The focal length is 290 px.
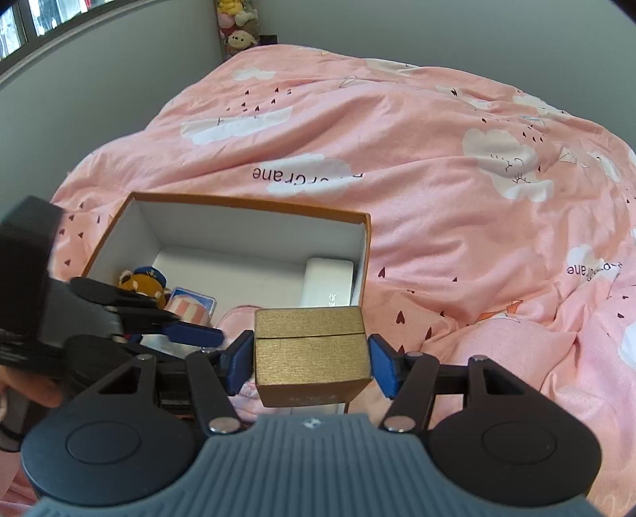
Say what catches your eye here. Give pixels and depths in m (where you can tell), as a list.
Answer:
- pink cloud-print bedcover (456, 167): 0.393 m
- white glasses case (327, 278)
- orange-rimmed storage box (247, 207): 0.315 m
- gold cardboard box (310, 350): 0.131 m
- red panda plush (141, 280): 0.325 m

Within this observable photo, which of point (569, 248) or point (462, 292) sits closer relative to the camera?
point (462, 292)

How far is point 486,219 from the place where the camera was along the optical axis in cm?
37.7

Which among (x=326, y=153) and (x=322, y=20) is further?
(x=322, y=20)

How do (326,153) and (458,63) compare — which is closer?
(326,153)

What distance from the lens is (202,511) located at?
0.032 metres

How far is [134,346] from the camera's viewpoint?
155 mm

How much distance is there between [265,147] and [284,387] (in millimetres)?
411

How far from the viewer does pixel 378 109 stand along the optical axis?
427 mm

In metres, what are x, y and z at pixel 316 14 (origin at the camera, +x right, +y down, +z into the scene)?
(0.023, -1.597, 1.371)

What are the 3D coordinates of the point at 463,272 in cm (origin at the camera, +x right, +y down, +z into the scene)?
(19.3, 0.5, 34.9)

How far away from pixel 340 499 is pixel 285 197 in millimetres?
406

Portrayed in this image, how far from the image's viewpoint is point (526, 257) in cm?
36.2

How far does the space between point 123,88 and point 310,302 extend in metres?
1.579

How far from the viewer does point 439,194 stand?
378 mm

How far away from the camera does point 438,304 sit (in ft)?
1.092

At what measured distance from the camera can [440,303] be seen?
0.332m

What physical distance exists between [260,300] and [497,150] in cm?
47.2
